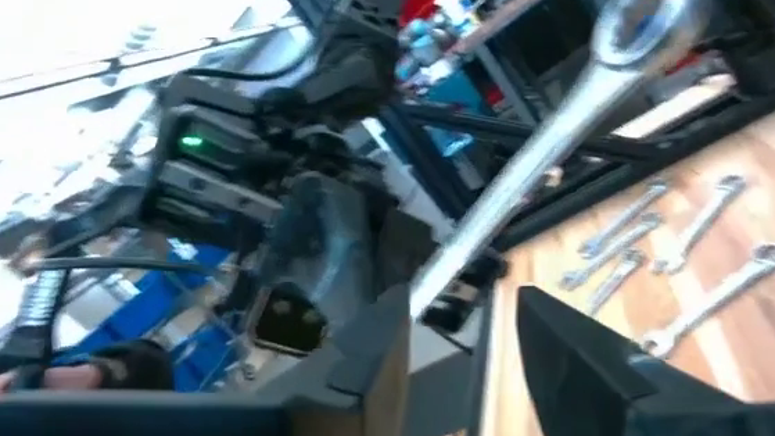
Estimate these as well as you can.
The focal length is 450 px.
In the left-right direction, the silver wrench at pixel x=589, y=249 is displaced from the claw by 16.8 centimeters to the right.
Compared with the fingertips, the thin wrench at pixel x=632, y=260 sits off to the side by 18.8 centimeters to the right.
The approach depth from the fingertips to the silver wrench at pixel x=589, y=249 is about 34.8 centimeters.
